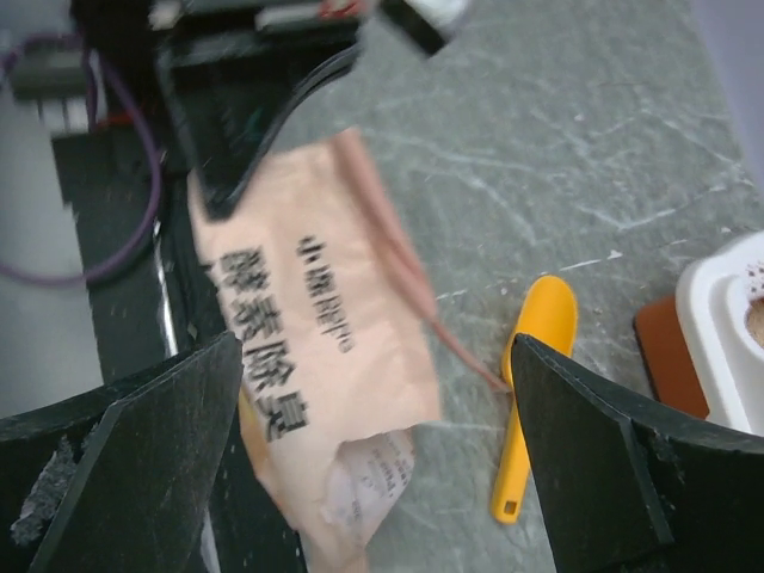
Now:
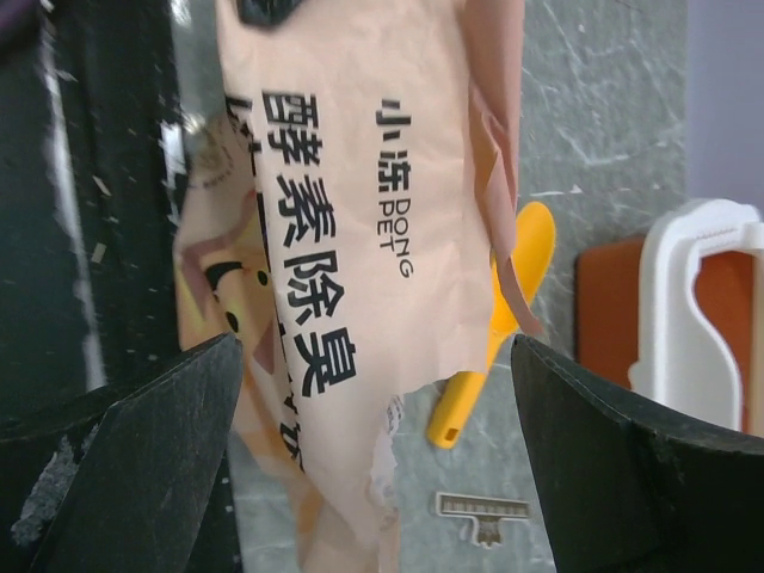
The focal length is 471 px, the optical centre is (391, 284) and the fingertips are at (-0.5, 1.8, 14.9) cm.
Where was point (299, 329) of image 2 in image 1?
[258, 396]
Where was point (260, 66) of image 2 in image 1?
[218, 242]
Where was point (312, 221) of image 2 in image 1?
[259, 325]
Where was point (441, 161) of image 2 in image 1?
[355, 266]
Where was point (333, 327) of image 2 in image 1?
[286, 392]
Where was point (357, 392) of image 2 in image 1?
[310, 437]
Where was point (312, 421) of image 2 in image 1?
[274, 460]
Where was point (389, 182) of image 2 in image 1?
[317, 289]
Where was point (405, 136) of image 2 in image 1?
[323, 256]
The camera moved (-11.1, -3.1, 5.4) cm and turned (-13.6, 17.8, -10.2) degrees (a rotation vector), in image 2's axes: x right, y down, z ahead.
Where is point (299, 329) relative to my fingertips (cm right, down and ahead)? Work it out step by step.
Same point in image 1: (258, 396)
Lens distortion: small
Without the rotation = (258, 396) rotated by (13.6, -17.8, 10.2) degrees = (73, 247)
Shift in x = 73 - 299 = -226 px
Pixels from centre = 73 - 391 = -318 px
Depth = (focal length * move right - pixels from centre * move ahead) / shift = (471 * (-11.1) - (-318) * 5.4) / (-226) = (-5228.1 - (-1717.2)) / (-226) = -3510.9 / (-226) = 15.5 cm
Right of the camera = (x - centre x) * depth / focal length = (299 - 391) * 15.5 / 471 = -3.0 cm
Down from the camera = (y - centre y) * depth / focal length = (329 - 284) * 15.5 / 471 = 1.5 cm
From the fingertips = (right, down, depth) - fingertips = (-3.0, 1.5, 15.5) - (-0.5, 1.8, 14.9) = (-2.5, -0.3, 0.6) cm
Would closing now pinch that exact spot? maybe
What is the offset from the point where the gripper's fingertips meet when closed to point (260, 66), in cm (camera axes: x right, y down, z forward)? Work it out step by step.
Same point in image 1: (218, 242)
Lens distortion: small
Without the rotation = (218, 242) rotated by (13.6, -17.8, 10.2) degrees = (29, 49)
Shift in x = 29 - 260 = -231 px
Pixels from centre = 29 - 391 = -362 px
Depth = (focal length * move right - pixels from centre * move ahead) / shift = (471 * (-11.1) - (-362) * 5.4) / (-231) = (-5228.1 - (-1954.8)) / (-231) = -3273.3 / (-231) = 14.2 cm
Right of the camera = (x - centre x) * depth / focal length = (260 - 391) * 14.2 / 471 = -3.9 cm
Down from the camera = (y - centre y) * depth / focal length = (66 - 284) * 14.2 / 471 = -6.6 cm
From the fingertips = (right, down, depth) - fingertips = (-3.9, -6.6, 14.2) - (-0.5, 1.8, 14.9) = (-3.4, -8.4, -0.7) cm
Would closing now pinch that exact spot? no
